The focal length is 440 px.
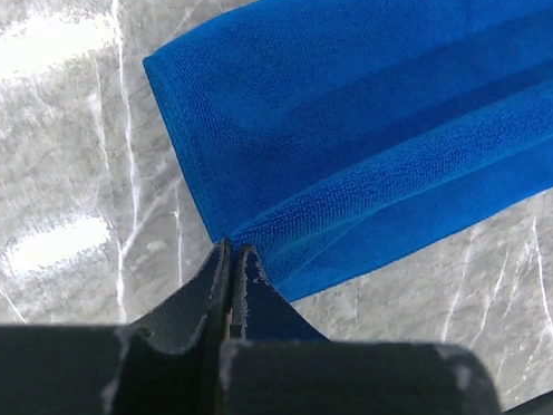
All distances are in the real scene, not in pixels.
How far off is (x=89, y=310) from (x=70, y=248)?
3.5 cm

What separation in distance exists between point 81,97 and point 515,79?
0.22 meters

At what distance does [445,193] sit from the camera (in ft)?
0.82

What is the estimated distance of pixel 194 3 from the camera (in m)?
0.19

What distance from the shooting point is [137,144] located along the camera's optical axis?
0.650 ft

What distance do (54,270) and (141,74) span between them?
10.2cm

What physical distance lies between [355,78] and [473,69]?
0.214ft

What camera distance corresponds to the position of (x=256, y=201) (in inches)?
8.45

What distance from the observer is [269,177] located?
8.43 inches

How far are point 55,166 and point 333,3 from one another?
14.7 centimetres

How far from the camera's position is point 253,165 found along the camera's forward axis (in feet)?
0.69

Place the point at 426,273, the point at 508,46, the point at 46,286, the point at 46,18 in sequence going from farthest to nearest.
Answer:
the point at 426,273
the point at 508,46
the point at 46,286
the point at 46,18

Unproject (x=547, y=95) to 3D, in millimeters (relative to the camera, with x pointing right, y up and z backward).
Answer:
(132, 55, -216)

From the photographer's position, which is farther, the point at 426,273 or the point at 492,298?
the point at 492,298

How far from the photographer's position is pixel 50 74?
0.18 m

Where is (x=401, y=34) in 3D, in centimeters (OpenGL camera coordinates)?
(6.1, 8.4, -21.3)

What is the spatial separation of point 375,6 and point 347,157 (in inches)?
2.85

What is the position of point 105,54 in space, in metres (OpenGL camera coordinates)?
(-0.074, 0.066, -0.183)

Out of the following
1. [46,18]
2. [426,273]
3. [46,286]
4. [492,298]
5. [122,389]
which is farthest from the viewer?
[492,298]

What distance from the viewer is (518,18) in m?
0.23

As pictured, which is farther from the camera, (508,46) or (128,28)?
(508,46)

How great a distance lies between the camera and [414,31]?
0.21 m

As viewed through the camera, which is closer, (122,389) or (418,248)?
(122,389)
